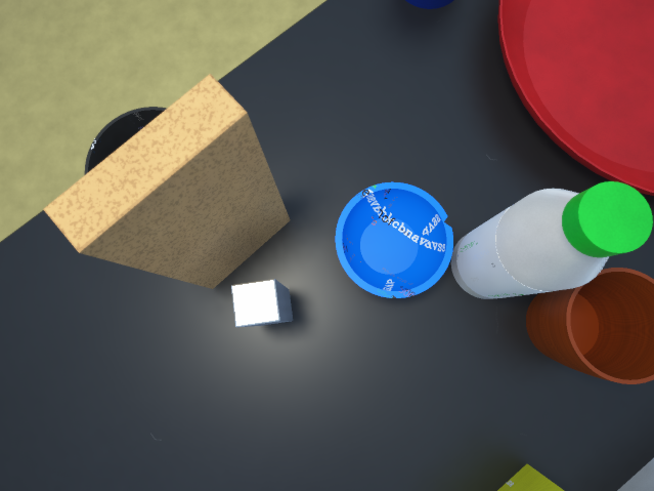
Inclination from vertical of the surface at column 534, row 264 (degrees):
24
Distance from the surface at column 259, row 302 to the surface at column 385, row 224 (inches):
5.0
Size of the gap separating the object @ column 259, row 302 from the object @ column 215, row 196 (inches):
1.0
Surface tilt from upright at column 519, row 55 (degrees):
61
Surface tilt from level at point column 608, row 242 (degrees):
0
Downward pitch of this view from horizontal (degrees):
80
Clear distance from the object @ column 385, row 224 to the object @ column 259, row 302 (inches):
1.6
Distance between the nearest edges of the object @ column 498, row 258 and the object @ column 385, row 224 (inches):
0.3
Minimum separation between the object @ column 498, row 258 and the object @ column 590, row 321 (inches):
0.4
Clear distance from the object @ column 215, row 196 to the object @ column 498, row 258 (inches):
4.9
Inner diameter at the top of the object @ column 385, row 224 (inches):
2.8
